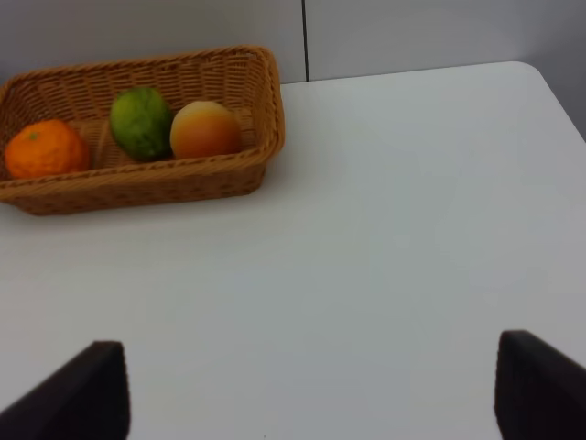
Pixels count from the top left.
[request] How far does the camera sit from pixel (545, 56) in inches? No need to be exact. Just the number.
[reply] 27
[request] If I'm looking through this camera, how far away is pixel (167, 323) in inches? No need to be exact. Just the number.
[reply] 18
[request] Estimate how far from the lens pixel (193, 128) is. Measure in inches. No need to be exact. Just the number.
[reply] 20
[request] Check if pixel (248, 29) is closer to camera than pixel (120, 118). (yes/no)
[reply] No
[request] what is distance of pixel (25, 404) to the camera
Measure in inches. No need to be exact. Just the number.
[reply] 4
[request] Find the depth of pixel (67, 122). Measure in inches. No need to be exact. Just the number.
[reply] 26
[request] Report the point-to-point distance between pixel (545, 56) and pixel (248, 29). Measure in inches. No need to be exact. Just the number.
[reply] 14
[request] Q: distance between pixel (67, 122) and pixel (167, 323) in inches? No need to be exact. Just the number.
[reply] 13
